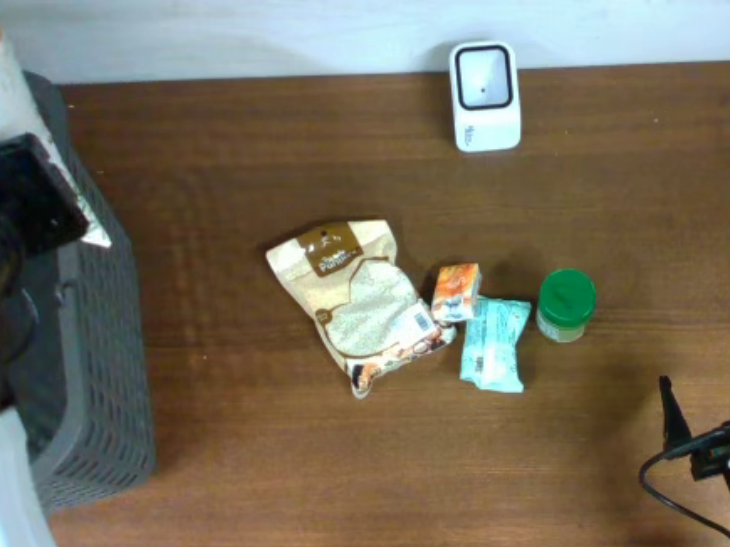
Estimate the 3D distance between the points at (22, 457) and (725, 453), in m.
0.55
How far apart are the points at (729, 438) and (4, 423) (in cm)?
56.7
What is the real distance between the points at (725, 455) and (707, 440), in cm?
2.0
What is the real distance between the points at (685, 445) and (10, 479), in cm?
53.3
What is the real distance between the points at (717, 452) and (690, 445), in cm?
2.4
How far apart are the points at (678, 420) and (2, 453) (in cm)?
54.6
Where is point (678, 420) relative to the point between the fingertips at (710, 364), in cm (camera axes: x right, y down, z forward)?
-4.4, 4.8, -4.8
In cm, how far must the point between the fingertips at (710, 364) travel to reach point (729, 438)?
9.2
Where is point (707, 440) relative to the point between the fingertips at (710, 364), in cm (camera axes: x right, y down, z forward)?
-2.3, 6.4, -6.6
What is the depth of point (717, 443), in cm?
69.8
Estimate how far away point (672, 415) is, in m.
0.72
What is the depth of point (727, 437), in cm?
69.9
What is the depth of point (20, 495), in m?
0.37
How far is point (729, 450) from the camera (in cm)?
69.6
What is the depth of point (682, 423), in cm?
71.5
